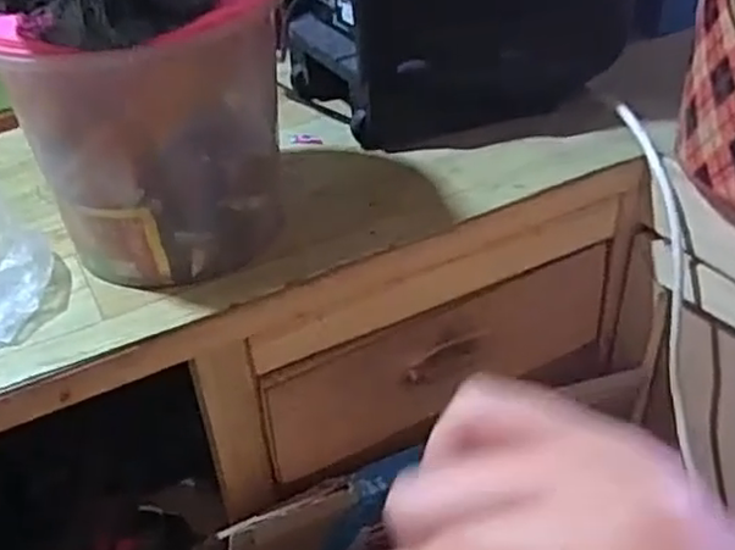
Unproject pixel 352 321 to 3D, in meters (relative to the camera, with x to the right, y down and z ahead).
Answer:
(-0.016, 0.044, 0.760)

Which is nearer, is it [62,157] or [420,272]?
[62,157]

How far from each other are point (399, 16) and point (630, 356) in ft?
1.582

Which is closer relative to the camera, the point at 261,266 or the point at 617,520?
the point at 617,520

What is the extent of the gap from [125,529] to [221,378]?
274 millimetres

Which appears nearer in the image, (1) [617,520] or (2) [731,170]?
(1) [617,520]

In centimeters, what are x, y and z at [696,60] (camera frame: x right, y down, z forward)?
(28.4, -18.8, 75.8)

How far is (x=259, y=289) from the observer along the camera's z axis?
71.2 cm

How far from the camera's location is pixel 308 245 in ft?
2.542

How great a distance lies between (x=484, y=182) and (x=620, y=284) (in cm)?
22.6

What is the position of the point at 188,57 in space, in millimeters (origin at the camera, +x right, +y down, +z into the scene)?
(-151, -182, 666)

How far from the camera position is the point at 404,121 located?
35.35 inches

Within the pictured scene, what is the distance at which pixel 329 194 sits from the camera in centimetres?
82.4

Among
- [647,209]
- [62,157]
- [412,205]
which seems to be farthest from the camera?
[647,209]

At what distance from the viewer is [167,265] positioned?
70.6cm

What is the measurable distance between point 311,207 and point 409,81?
0.583 feet

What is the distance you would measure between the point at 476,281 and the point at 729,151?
24.3cm

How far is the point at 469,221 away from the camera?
796 millimetres

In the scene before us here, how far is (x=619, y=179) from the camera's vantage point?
2.857 ft

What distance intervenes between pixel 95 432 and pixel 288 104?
1.616ft

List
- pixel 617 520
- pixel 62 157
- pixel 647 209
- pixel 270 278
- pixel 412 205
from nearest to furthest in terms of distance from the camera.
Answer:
1. pixel 617 520
2. pixel 62 157
3. pixel 270 278
4. pixel 412 205
5. pixel 647 209

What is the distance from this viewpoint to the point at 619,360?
3.303 ft

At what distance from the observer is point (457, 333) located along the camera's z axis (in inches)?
33.77
